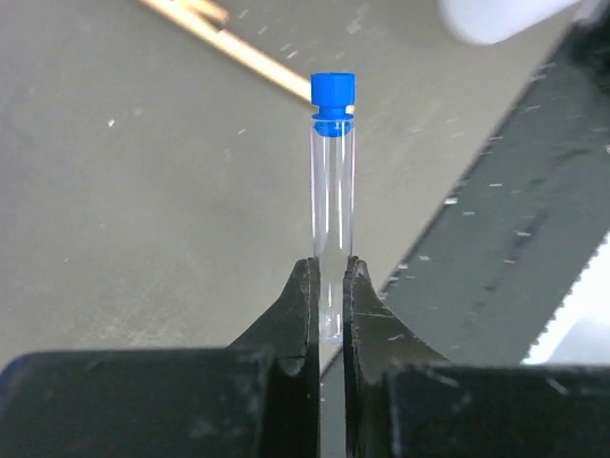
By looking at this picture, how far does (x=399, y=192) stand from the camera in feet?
0.937

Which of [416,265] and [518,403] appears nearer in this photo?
[518,403]

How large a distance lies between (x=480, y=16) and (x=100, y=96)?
0.223 meters

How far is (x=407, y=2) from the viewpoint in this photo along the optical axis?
0.271m

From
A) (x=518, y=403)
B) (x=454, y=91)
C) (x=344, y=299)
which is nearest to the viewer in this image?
(x=518, y=403)

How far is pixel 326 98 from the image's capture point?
123 mm

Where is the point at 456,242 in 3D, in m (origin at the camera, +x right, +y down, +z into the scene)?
(0.102, 0.009, 0.293)

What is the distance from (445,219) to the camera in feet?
0.953

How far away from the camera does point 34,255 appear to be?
0.861 feet

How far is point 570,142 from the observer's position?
29.5cm

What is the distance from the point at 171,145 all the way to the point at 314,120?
16.1 centimetres

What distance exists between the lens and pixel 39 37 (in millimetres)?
248

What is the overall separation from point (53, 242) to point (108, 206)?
37 millimetres

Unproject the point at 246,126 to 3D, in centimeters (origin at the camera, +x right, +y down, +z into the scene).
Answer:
(-3.5, -6.2, 26.8)

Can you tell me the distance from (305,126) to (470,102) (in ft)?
0.364

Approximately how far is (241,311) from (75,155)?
13.2cm

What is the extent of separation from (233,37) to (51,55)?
3.93 inches

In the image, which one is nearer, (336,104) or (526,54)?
(336,104)

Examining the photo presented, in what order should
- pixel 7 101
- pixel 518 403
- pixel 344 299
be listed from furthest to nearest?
1. pixel 7 101
2. pixel 344 299
3. pixel 518 403

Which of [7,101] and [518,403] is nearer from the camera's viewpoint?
[518,403]

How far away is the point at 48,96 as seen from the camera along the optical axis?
252 millimetres

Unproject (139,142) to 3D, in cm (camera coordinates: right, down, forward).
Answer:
(-9.5, -5.0, 26.2)

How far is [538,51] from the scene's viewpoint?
28.5 centimetres
